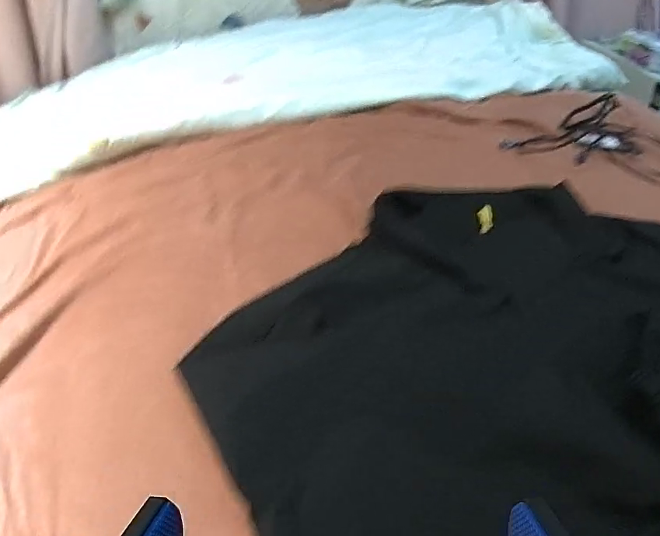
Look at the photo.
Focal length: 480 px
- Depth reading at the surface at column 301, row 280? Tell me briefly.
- Approximately 40.4 cm.
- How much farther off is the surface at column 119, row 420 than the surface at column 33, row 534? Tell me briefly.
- 7.5 cm, approximately.
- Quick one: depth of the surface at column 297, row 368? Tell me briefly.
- Estimated at 33.4 cm.
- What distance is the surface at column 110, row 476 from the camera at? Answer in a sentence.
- The surface at column 110, row 476 sits about 29.2 cm away.
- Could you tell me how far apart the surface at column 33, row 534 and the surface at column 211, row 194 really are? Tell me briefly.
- Around 41.7 cm.
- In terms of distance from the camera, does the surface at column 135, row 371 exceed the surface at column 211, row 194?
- nope
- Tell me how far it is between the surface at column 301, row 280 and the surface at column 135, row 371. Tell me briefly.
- Around 15.9 cm, point to point.
